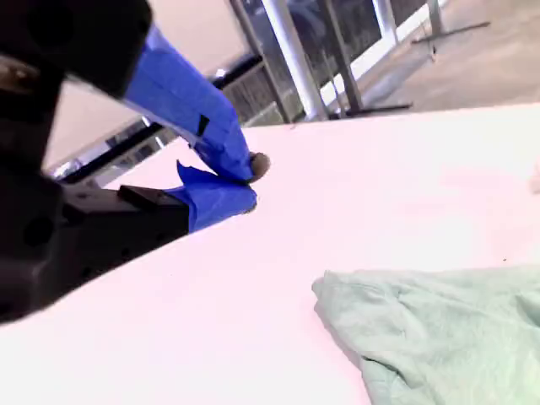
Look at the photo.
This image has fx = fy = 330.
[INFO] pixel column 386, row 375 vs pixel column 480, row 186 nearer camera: Pixel column 386, row 375.
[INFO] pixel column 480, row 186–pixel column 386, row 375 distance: 13.9 cm.
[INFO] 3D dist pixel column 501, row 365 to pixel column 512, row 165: 13.6 cm.
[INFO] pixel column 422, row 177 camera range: 25.3 cm.
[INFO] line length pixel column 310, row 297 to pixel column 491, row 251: 11.1 cm.
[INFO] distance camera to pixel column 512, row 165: 22.0 cm.
